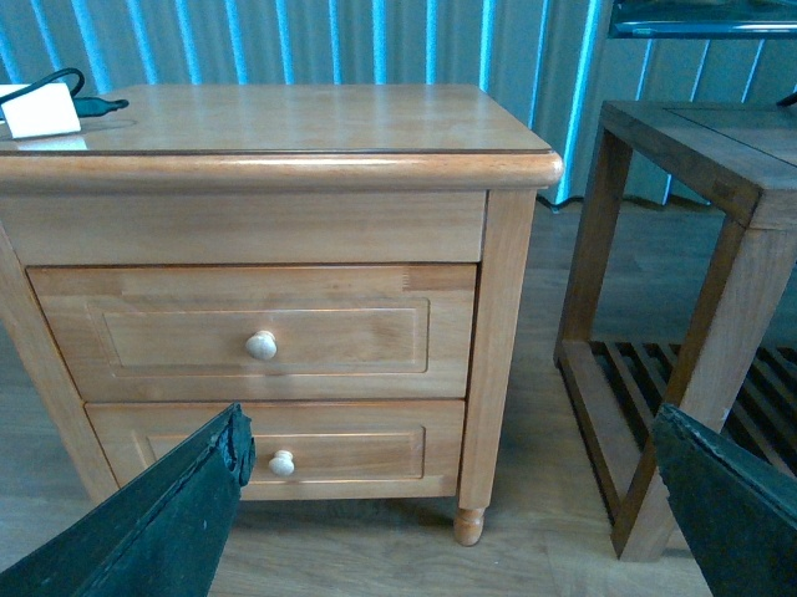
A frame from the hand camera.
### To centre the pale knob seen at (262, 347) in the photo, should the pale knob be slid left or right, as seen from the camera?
Right

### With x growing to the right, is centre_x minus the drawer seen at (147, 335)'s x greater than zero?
Yes

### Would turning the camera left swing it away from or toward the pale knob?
Toward

